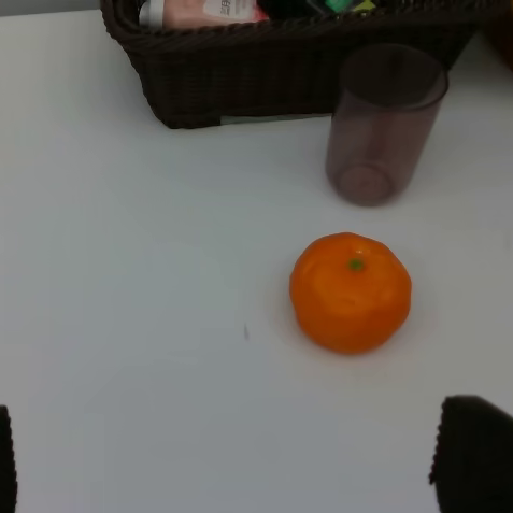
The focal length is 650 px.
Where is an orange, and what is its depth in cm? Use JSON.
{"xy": [351, 291], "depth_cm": 39.2}
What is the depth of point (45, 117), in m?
0.560
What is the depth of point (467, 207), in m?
0.497
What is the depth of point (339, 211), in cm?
49.6
